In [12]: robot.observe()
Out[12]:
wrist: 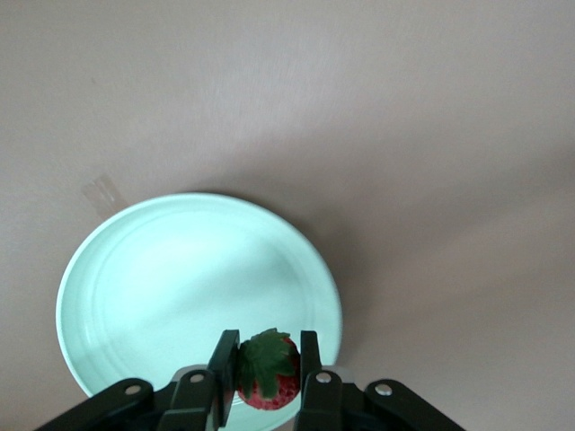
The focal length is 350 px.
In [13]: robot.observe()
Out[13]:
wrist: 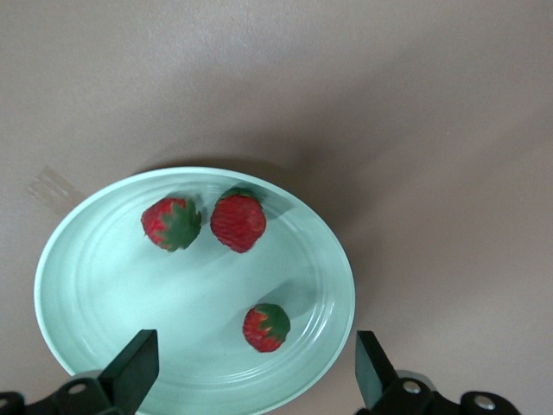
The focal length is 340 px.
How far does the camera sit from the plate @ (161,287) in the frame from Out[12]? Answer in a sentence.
The plate @ (161,287) in the frame from Out[12] is at a depth of 10.2 inches.
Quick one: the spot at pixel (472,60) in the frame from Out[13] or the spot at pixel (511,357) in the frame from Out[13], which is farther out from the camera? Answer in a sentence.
Of the spot at pixel (511,357) in the frame from Out[13] and the spot at pixel (472,60) in the frame from Out[13], the more distant from the viewpoint is the spot at pixel (511,357) in the frame from Out[13].
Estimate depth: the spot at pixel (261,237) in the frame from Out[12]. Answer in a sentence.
Seen from the camera, the spot at pixel (261,237) in the frame from Out[12] lies at a depth of 9.9 inches.
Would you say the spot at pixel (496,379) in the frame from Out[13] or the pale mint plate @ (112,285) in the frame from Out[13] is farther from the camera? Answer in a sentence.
Out of the spot at pixel (496,379) in the frame from Out[13] and the pale mint plate @ (112,285) in the frame from Out[13], the one further from the camera is the spot at pixel (496,379) in the frame from Out[13].
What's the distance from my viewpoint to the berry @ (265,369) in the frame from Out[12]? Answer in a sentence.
The berry @ (265,369) in the frame from Out[12] has a depth from the camera of 5.4 inches.
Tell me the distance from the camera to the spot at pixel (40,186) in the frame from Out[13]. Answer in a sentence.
The spot at pixel (40,186) in the frame from Out[13] lies at roughly 7.9 inches from the camera.
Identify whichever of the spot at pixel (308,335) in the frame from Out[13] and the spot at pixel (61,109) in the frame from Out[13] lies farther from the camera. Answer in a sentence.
From the camera's viewpoint, the farther of the spot at pixel (308,335) in the frame from Out[13] and the spot at pixel (61,109) in the frame from Out[13] is the spot at pixel (308,335) in the frame from Out[13].
